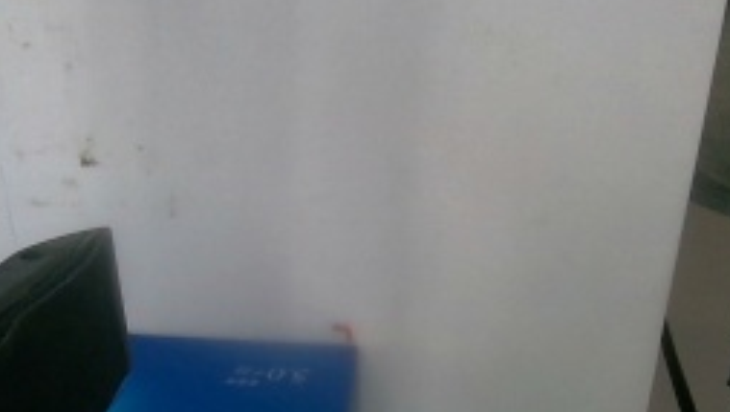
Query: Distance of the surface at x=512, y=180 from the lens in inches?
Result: The camera is 10.4 in from the surface at x=512, y=180.
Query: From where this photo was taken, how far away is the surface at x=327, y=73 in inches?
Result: Roughly 10.1 in from the viewpoint.
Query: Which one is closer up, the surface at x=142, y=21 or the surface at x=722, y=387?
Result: The surface at x=142, y=21 is nearer.
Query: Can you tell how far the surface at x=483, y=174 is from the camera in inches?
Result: About 10.4 in from the camera.
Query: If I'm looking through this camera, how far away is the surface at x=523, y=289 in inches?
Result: 11.0 in from the camera.
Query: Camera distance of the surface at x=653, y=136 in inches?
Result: 10.1 in from the camera.
